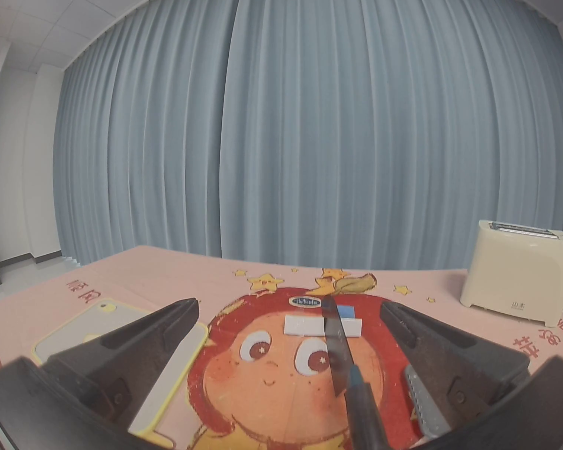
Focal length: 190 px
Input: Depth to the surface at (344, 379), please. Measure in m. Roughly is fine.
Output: around 0.15 m
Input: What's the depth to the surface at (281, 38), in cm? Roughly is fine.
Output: around 82 cm
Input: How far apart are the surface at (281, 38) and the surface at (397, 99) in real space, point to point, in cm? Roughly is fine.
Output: around 74 cm
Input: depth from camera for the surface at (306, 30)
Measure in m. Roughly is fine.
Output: around 0.76 m
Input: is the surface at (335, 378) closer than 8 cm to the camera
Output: no
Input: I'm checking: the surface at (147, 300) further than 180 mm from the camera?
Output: yes
